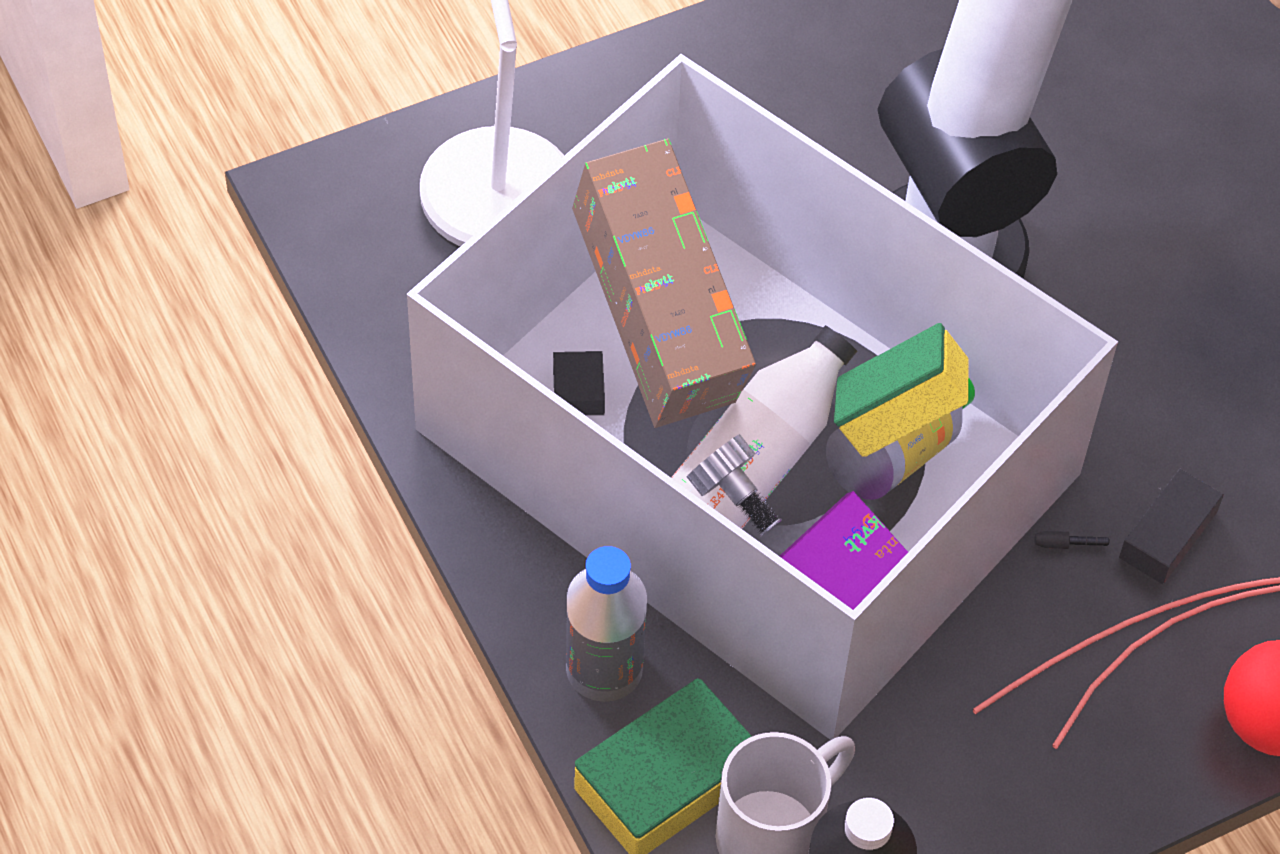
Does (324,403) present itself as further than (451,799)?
Yes

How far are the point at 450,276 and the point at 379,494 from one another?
104.0 centimetres

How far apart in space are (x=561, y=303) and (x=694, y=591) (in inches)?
12.36

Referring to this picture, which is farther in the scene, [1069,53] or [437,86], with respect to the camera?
[437,86]

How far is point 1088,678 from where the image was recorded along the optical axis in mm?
2047

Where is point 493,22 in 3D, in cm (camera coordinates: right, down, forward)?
(-17.6, -48.6, 343.3)

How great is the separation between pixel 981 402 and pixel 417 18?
1.453 m

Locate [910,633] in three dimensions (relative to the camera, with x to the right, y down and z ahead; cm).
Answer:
(19.0, 14.5, 201.1)

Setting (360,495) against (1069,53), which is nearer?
(1069,53)

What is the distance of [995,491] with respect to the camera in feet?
6.470

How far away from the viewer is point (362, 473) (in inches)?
120.70

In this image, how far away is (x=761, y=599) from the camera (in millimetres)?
1944

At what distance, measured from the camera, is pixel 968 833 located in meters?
1.975

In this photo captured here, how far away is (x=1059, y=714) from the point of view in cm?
202.9

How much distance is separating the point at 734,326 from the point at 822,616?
8.33 inches

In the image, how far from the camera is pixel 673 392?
194.7cm

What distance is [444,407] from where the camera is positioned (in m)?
2.090
